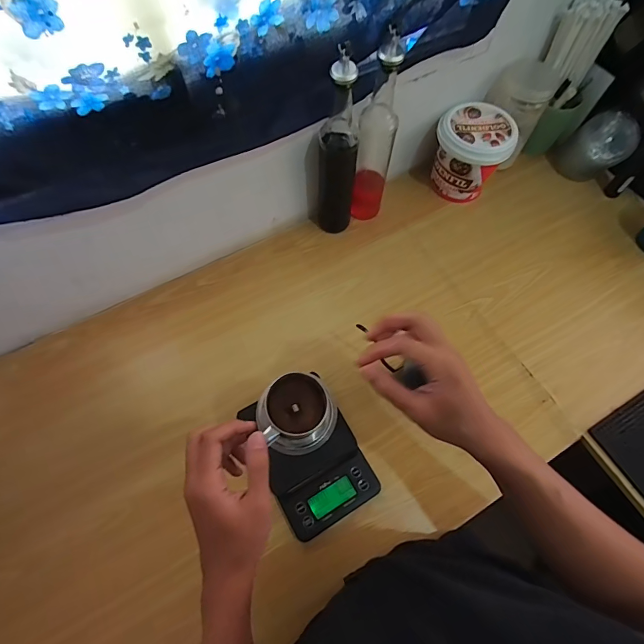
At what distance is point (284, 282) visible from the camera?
0.67 m

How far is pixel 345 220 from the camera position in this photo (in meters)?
0.71

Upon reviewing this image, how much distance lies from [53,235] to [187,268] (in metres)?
0.20

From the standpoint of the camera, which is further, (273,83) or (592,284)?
(592,284)

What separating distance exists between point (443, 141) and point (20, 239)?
64.6 cm

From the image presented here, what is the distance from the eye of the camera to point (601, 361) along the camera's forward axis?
0.61m

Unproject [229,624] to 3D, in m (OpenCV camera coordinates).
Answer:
(-0.077, 0.252, 0.320)

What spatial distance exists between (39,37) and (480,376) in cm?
66.4

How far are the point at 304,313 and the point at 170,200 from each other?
0.897 ft

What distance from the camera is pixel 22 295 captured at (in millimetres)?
539

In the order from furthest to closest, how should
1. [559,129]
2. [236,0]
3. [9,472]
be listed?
[559,129]
[9,472]
[236,0]

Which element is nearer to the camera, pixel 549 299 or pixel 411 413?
pixel 411 413

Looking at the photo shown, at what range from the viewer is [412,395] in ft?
1.14

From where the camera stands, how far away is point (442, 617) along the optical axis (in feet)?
0.90

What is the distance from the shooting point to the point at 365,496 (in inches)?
20.49

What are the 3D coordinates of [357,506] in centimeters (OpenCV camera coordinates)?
(4.8, 24.9, 51.8)

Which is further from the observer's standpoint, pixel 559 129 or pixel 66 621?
pixel 559 129

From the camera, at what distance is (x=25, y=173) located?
39.5 cm

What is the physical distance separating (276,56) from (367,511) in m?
0.59

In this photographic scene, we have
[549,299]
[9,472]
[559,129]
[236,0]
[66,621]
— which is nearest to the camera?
[236,0]

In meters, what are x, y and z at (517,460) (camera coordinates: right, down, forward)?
(0.176, 0.124, 0.346)

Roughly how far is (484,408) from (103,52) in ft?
1.57

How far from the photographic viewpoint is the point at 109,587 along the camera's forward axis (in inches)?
19.42
